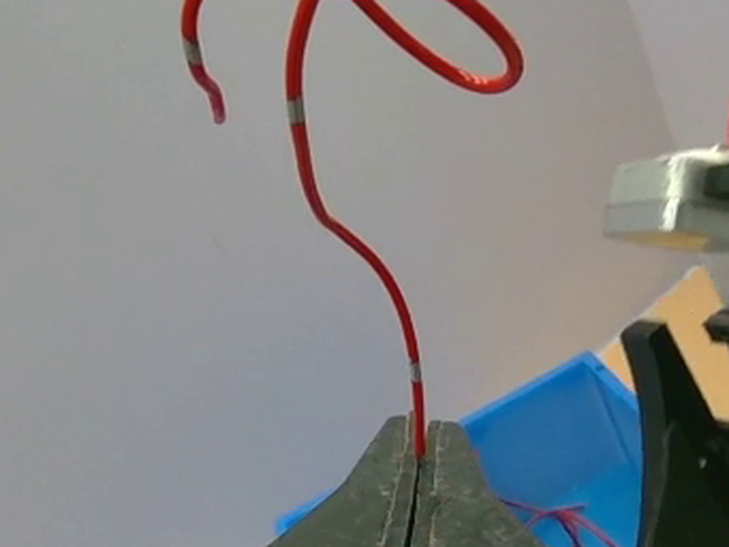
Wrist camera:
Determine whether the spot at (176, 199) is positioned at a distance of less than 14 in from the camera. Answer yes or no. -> No.
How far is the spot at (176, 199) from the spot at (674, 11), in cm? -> Roughly 55.1 cm.
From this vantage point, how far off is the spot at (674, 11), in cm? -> Roughly 86.9 cm.
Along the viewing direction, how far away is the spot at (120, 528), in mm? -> Roughly 677 mm.
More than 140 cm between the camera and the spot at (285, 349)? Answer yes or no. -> No.
